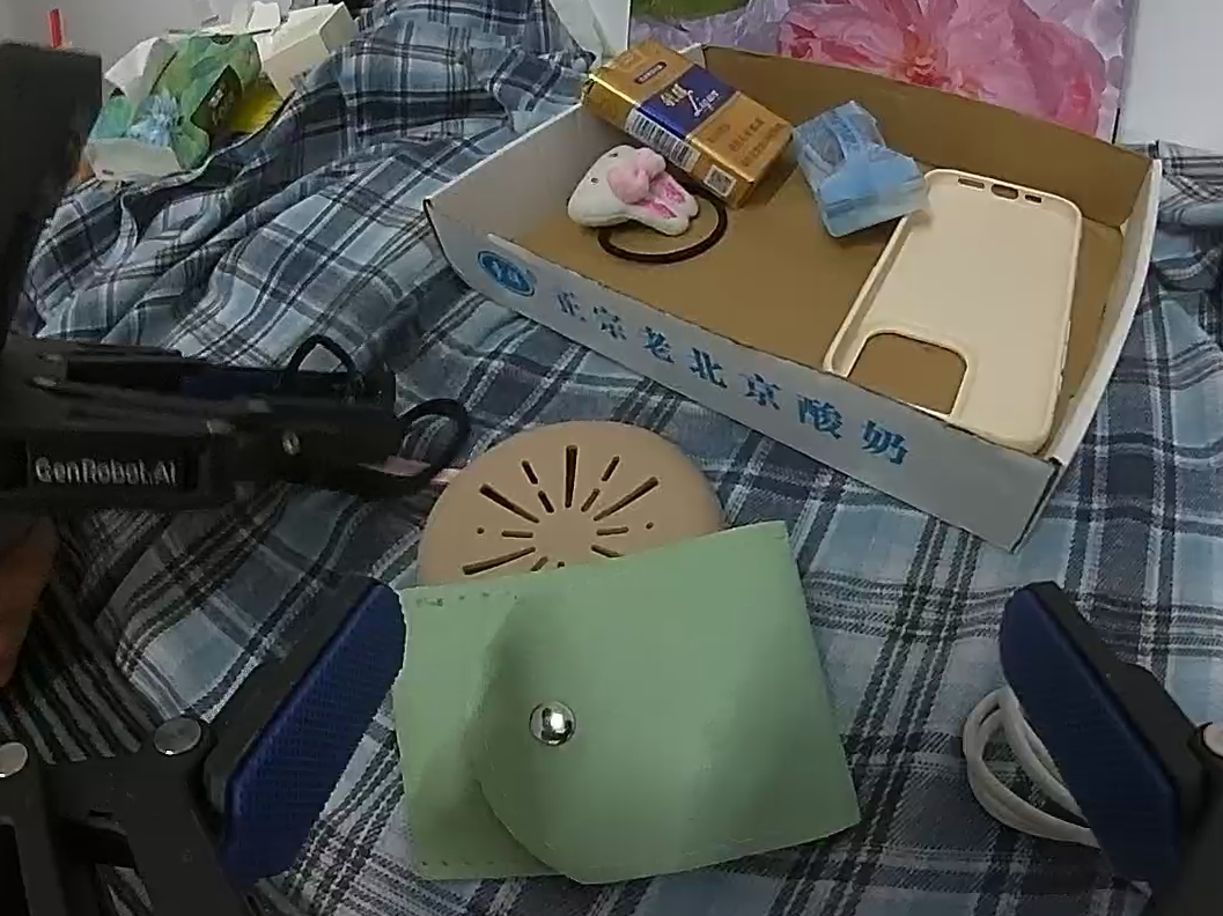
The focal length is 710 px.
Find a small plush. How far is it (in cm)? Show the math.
Position in the image: (625, 189)
Edges: (578, 183), (690, 193)
Apparent span = sqrt((690 - 578)**2 + (193 - 183)**2) = 112 px
True span ~ 4.7 cm
Distance = focal length * true span / apparent span = 710 * 4.7 / 112 = 29.8 cm
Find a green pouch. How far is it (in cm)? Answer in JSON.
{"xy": [683, 664], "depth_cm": 13.7}
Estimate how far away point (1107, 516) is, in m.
0.17
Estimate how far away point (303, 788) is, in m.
0.07
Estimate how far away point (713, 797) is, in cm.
12.3
